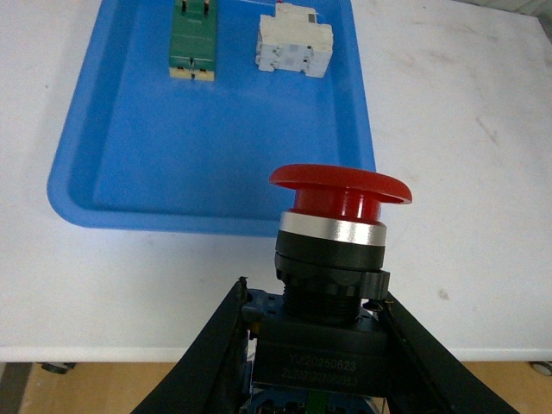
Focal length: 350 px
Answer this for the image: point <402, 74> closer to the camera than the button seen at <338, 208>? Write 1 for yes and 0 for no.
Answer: 0
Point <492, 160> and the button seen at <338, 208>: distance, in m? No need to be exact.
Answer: 0.39 meters
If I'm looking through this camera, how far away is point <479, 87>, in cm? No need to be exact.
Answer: 43 centimeters
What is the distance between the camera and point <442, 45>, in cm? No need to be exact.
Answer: 45 centimeters
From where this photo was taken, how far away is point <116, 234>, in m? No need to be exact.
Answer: 0.27 meters
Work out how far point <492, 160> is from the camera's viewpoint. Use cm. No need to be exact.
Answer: 39 centimeters
